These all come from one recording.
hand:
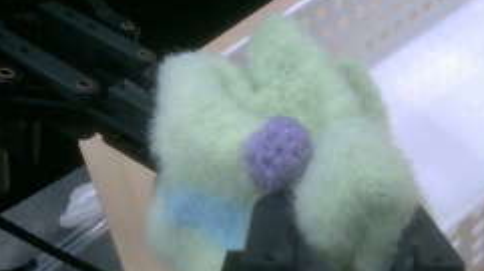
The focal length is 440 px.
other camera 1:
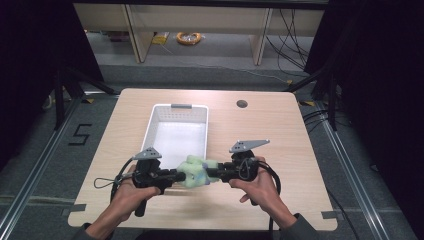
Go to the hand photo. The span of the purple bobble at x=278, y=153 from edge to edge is 15 millimetres.
